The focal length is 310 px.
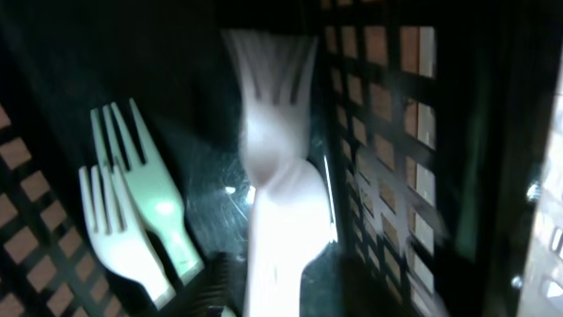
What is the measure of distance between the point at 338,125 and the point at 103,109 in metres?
0.087

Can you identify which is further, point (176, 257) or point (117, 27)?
point (176, 257)

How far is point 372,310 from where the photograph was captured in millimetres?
60

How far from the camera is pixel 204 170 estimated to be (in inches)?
4.95

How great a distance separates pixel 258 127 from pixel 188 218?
2.16 inches

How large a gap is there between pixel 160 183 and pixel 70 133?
0.126 ft

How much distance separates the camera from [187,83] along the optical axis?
0.112m

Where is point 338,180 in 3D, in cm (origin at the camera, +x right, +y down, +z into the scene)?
(2.5, 0.9, 13.1)

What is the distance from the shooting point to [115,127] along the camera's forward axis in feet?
0.372

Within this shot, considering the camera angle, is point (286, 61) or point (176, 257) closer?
point (286, 61)

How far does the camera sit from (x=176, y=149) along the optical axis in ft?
0.398

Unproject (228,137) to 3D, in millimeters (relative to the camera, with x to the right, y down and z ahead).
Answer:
(-21, -8, 121)

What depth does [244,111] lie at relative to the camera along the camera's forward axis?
0.367ft

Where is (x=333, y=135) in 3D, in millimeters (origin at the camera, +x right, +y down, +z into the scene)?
(21, -9, 124)

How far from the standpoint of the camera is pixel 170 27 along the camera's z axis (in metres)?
0.104

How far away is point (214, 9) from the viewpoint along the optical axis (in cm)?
10.3

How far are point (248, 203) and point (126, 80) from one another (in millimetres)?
68

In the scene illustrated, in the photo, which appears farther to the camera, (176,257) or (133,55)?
(176,257)

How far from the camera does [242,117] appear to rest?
113 millimetres
